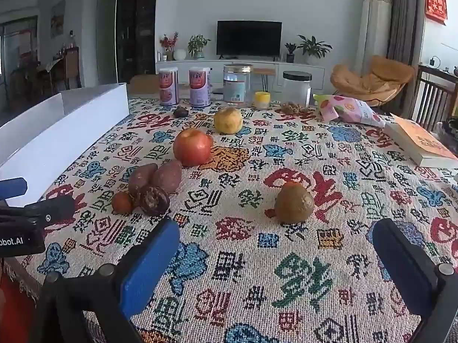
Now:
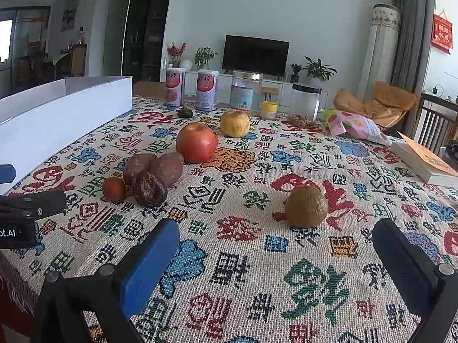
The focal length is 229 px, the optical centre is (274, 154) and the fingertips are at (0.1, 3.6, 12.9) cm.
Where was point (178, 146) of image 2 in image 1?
[176, 153]
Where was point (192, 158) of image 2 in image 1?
[190, 163]
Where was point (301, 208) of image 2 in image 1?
[287, 208]
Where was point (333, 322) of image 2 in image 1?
[317, 309]
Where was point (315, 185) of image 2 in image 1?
[306, 178]
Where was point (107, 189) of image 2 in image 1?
[116, 204]
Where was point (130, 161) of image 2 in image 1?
[133, 174]
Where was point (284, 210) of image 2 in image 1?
[275, 207]
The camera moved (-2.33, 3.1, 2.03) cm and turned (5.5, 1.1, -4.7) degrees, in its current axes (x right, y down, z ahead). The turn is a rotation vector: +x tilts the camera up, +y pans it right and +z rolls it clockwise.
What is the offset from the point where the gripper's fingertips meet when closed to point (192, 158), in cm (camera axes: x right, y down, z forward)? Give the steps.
Match in image 1: (190, 163)
Lens distortion: small
Corrected for the turn = (190, 163) rotated by (-5.5, -1.1, 4.7) degrees = (183, 178)
Shift in y = 178 − 158 = 20 px
Pixels from centre = 178 − 154 = 24 px
Depth = (focal length × move down − pixels from centre × move ahead) / shift = (229 × 3.1 − 24 × 2.03) / 20 = (709.9 − 48.72) / 20 = 661.18 / 20 = 33.1 cm
Right of the camera ≈ -12.4 cm
Down from the camera ≈ 0.6 cm
From the fingertips = (right, down, depth) − fingertips = (-12.4, 0.6, 33.1) − (0.1, 3.6, 12.9) = (-12.5, -3.0, 20.2) cm
Between the fingers? no
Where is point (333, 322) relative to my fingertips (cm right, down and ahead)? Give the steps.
Match in image 1: (317, 309)
Lens distortion: too large to triangulate
Estimated depth ≈ 14.3 cm
Right of the camera ≈ 4.7 cm
Down from the camera ≈ 13.5 cm
From the fingertips = (right, down, depth) − fingertips = (4.7, 13.5, 14.3) − (0.1, 3.6, 12.9) = (4.6, 9.9, 1.4) cm
Between the fingers? no
